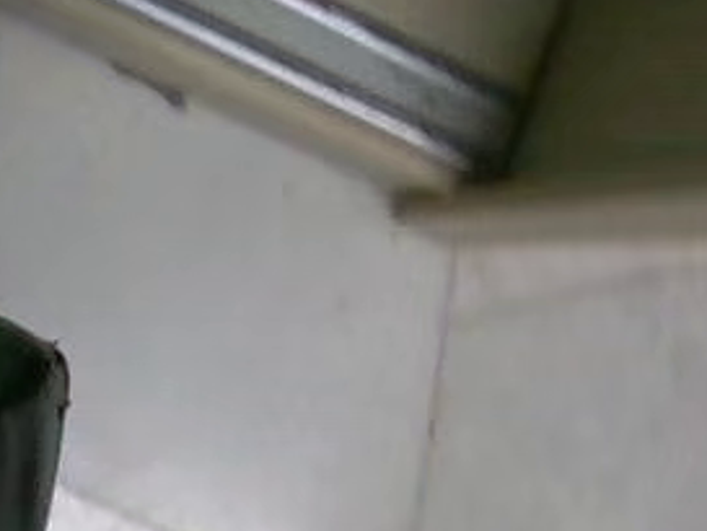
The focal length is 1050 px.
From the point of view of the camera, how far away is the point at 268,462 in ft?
2.177

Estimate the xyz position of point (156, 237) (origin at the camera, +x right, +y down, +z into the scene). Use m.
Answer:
(-0.121, -0.017, 0.636)

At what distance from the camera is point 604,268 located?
73.9 centimetres

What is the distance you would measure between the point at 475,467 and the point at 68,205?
1.058 feet

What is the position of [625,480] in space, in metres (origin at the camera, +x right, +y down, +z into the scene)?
(0.199, 0.158, 0.753)

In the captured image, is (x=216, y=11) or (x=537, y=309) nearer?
(x=216, y=11)

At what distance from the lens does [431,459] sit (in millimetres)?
699

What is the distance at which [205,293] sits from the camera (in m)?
0.648

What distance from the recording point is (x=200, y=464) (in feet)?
2.128

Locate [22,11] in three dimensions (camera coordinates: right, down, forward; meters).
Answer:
(-0.188, -0.143, 0.588)

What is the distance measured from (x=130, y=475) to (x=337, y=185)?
0.225m

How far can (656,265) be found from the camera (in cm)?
75.5

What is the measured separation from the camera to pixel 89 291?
24.63 inches

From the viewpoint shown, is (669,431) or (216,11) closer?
(216,11)

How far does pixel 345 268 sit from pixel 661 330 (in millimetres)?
249

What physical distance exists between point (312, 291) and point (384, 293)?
50 millimetres

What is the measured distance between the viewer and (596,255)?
0.736 meters

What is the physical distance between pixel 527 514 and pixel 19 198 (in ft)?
1.321

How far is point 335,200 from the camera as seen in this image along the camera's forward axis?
671 millimetres

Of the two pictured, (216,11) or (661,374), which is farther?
(661,374)

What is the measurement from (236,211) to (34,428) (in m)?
0.567
